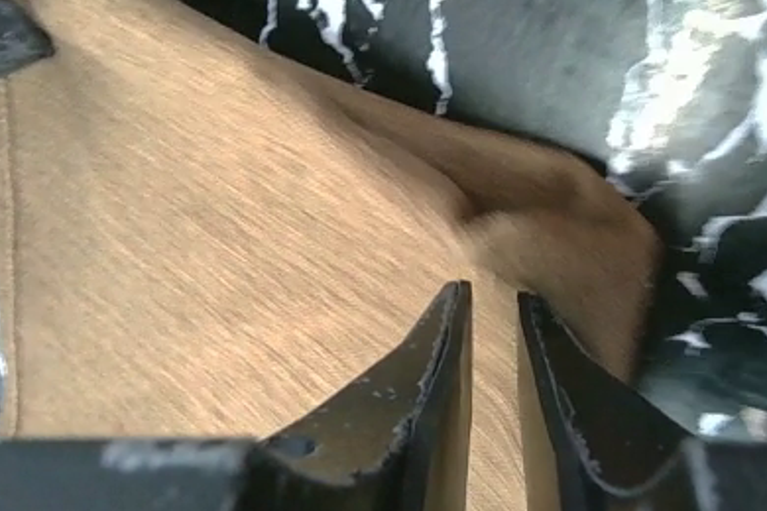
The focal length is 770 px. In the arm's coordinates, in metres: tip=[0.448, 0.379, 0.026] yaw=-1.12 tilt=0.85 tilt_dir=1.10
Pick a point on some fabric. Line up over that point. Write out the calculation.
Fabric: at (227, 225)
Spot straight below the gripper: (498, 303)
Offset right in the picture ≈ -0.090 m
Offset up in the picture ≈ 0.002 m
Picture right, in the arm's axes = (cos(yaw), sin(yaw)) = (cos(-1.12), sin(-1.12)) = (0.436, -0.900)
Picture up, in the arm's axes = (-sin(yaw), cos(yaw)) = (0.900, 0.436)
Move = offset right × picture right + offset up × picture up = -0.090 × (0.436, -0.900) + 0.002 × (0.900, 0.436) = (-0.037, 0.082) m
New position = tip + move = (0.448, 0.379) + (-0.037, 0.082) = (0.411, 0.461) m
Distance to move = √((-0.037)² + 0.082²) = 0.090 m
Lined up to begin with (within 0.02 m)? 0.090 ≥ 0.02, so no
